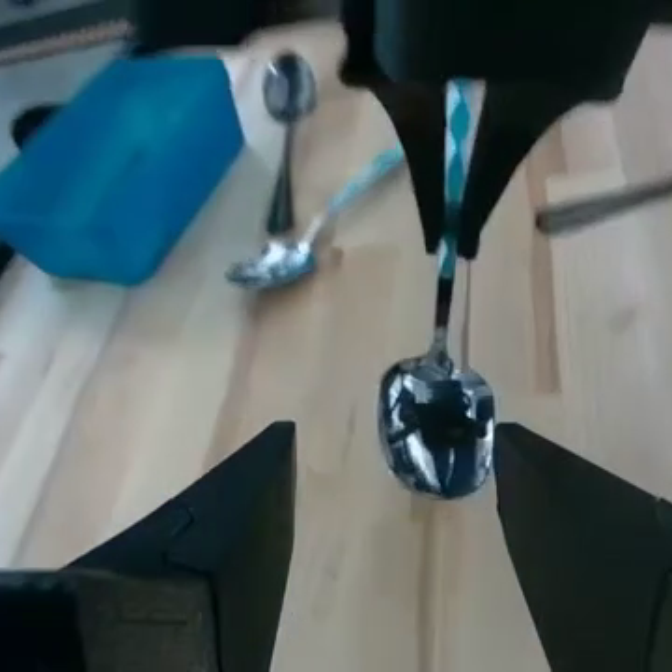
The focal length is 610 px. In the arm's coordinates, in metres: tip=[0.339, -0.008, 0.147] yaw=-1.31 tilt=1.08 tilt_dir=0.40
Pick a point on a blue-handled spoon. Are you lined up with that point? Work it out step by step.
Blue-handled spoon: pixel (310, 232)
Spot straight below the gripper: (476, 659)
Error right in the picture ≈ -0.070 m
Error up in the picture ≈ 0.255 m
Picture right, in the arm's axes = (cos(yaw), sin(yaw)) = (cos(-1.31), sin(-1.31)) = (0.258, -0.966)
Picture up, in the arm's axes = (-sin(yaw), cos(yaw)) = (0.966, 0.258)
Move = error right × picture right + error up × picture up = -0.070 × (0.258, -0.966) + 0.255 × (0.966, 0.258) = (0.228, 0.133) m
Goal = tip + move = (0.339, -0.008) + (0.228, 0.133) = (0.567, 0.125) m
Distance to move = √(0.228² + 0.133²) = 0.264 m
Lined up (within 0.02 m)? 0.264 ≥ 0.02, so no
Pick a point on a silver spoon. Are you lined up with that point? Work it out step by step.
Silver spoon: pixel (286, 112)
Spot straight below the gripper: (476, 659)
Error right in the picture ≈ -0.092 m
Error up in the picture ≈ 0.398 m
Picture right, in the arm's axes = (cos(yaw), sin(yaw)) = (cos(-1.31), sin(-1.31)) = (0.258, -0.966)
Picture up, in the arm's axes = (-sin(yaw), cos(yaw)) = (0.966, 0.258)
Move = error right × picture right + error up × picture up = -0.092 × (0.258, -0.966) + 0.398 × (0.966, 0.258) = (0.361, 0.192) m
Goal = tip + move = (0.339, -0.008) + (0.361, 0.192) = (0.700, 0.184) m
Distance to move = √(0.361² + 0.192²) = 0.409 m
Lined up (within 0.02 m)? 0.409 ≥ 0.02, so no
